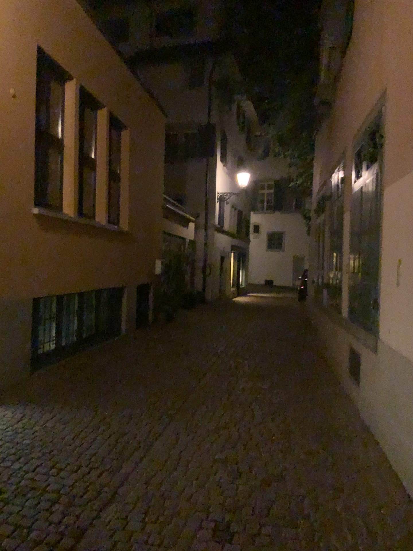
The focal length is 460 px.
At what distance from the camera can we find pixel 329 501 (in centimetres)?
296

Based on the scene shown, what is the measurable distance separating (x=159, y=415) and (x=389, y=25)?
4065mm

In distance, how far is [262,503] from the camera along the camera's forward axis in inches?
116

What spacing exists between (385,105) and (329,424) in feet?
9.50

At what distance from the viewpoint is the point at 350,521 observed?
2746mm

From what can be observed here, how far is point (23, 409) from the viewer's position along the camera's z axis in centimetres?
443

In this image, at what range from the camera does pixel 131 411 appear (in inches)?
183

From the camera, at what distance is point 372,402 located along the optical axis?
13.4ft

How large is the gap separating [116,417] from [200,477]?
1.43m

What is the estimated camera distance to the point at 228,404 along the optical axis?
4.91 m

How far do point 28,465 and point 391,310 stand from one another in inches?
120

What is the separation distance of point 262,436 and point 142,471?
3.83 ft

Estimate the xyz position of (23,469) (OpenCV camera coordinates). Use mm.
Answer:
(-1310, 1437, 3299)

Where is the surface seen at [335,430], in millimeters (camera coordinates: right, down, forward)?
(1174, 1454, 4141)

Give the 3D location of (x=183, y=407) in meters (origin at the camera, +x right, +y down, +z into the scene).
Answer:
(-0.24, 1.45, 4.84)

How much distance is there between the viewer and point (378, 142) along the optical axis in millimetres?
4121

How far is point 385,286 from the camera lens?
391cm
